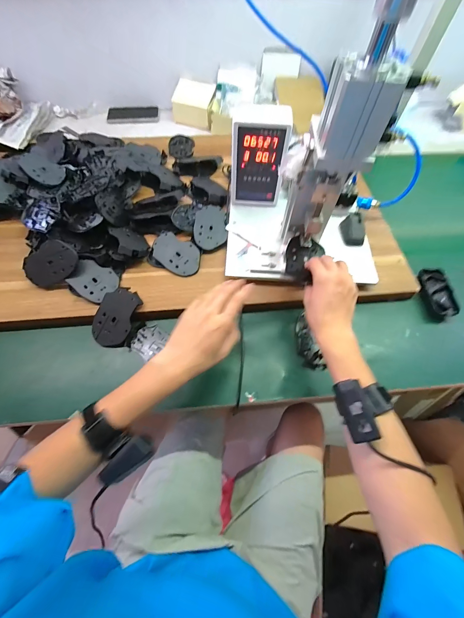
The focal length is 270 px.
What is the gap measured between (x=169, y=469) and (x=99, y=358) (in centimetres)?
25.7

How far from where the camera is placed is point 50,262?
1.711 ft

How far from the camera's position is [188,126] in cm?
87.9

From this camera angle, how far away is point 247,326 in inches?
20.23

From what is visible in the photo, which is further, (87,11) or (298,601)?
(87,11)

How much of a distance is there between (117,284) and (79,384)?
0.658 feet

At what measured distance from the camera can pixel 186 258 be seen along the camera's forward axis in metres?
0.560

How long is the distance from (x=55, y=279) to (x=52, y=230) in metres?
0.107

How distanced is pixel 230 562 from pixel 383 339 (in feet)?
1.565

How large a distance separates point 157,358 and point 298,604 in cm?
49.4

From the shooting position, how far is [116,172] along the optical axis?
0.655 m

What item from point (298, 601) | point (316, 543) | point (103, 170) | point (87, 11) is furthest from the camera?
point (87, 11)

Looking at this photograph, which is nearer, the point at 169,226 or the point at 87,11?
the point at 169,226

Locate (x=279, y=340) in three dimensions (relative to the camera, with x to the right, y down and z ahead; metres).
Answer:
(0.092, 0.061, 0.514)

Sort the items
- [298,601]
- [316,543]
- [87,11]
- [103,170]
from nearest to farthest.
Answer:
[298,601], [316,543], [103,170], [87,11]

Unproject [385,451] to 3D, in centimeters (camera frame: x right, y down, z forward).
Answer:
(18.1, 16.7, 31.2)

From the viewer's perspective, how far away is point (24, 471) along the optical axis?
30.8cm

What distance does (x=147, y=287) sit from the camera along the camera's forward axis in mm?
529

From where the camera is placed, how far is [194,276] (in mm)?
553

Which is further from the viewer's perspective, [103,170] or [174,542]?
[103,170]

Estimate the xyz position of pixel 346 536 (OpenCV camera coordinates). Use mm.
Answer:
(311, 619, 721)

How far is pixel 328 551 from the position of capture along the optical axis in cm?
72.8

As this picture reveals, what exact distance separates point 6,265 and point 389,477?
766 millimetres
